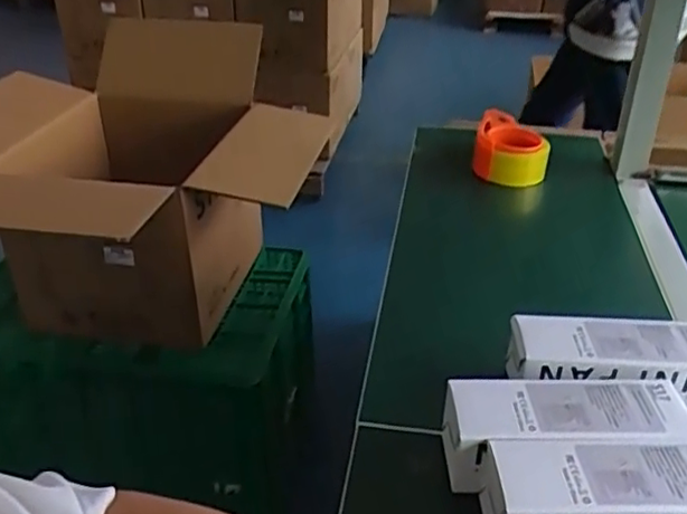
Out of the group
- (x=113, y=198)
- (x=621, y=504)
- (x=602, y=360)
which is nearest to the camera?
(x=621, y=504)

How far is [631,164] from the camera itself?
1010mm

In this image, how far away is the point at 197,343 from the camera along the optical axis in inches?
51.26

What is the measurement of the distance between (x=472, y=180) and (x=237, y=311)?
0.56 metres

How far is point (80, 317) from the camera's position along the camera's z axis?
129.0 centimetres

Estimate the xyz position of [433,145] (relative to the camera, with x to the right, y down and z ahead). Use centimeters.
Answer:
(13.7, -16.9, 107.1)

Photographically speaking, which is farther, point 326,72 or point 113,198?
point 326,72

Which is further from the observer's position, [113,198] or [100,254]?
[100,254]

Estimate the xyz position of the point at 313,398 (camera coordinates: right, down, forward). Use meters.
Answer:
(-0.066, 0.316, 1.578)

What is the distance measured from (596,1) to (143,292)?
3.858ft

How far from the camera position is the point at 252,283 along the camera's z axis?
1476 mm

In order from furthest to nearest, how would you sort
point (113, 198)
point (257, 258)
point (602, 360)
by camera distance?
point (257, 258), point (113, 198), point (602, 360)

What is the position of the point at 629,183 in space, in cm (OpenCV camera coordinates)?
(41.1, -10.5, 101.6)

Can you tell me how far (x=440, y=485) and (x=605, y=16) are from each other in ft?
4.54

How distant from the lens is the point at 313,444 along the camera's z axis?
1.56 metres

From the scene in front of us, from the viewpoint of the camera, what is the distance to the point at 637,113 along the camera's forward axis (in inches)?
39.04

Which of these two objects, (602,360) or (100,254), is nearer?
(602,360)

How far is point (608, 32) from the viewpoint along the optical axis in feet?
5.38

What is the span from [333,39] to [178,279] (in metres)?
1.81

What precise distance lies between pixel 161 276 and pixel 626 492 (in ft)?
2.92

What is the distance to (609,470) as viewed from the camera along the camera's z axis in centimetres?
47.1

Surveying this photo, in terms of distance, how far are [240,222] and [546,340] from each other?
0.83 metres

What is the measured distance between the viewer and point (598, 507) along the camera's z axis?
1.465ft
